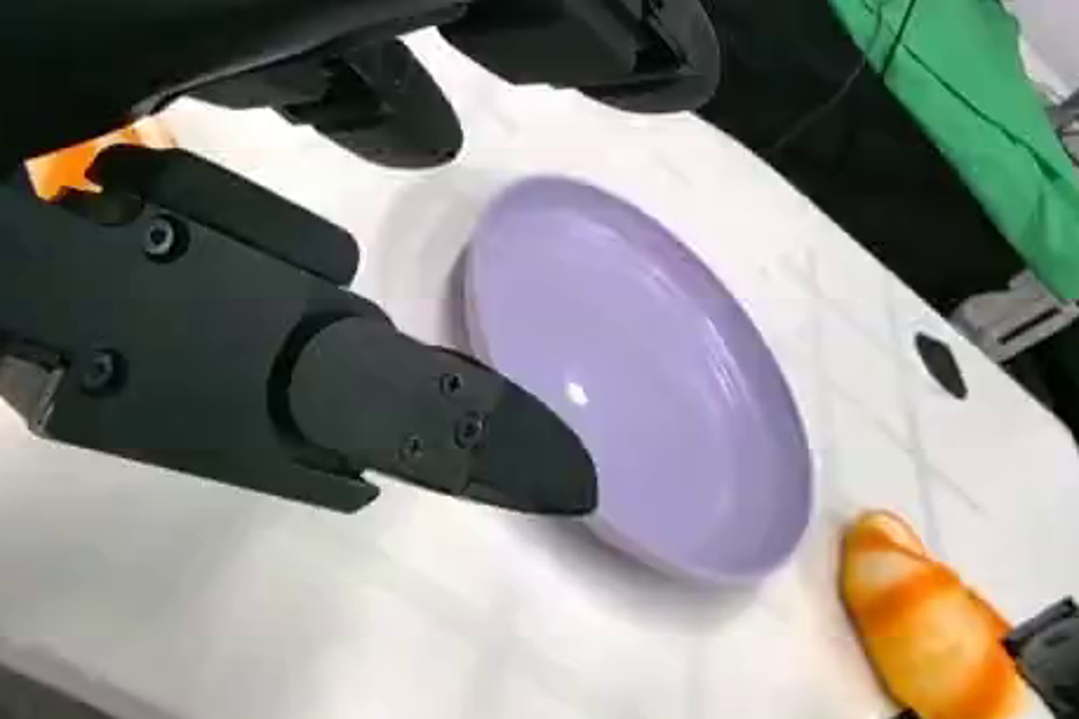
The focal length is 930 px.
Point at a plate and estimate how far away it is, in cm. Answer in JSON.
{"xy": [591, 306], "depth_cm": 43.9}
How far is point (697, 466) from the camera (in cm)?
42.0
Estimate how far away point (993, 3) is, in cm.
149.1
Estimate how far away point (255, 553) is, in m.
0.261
